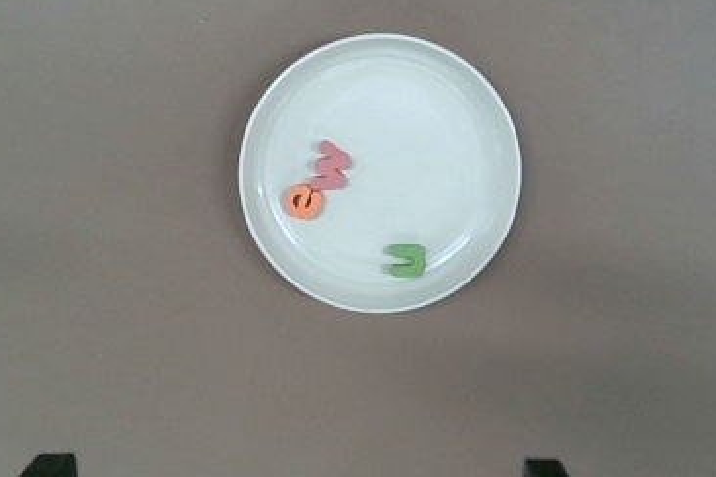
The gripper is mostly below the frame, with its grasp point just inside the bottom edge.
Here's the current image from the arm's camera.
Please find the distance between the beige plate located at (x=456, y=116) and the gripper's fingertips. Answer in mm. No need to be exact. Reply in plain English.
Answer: The beige plate located at (x=456, y=116) sits 399 mm from the gripper's fingertips.
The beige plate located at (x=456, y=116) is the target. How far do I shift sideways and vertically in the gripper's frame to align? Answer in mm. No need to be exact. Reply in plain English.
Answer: To line the gripper up with the beige plate located at (x=456, y=116) in its own frame, it should move 85 mm right and 75 mm up.
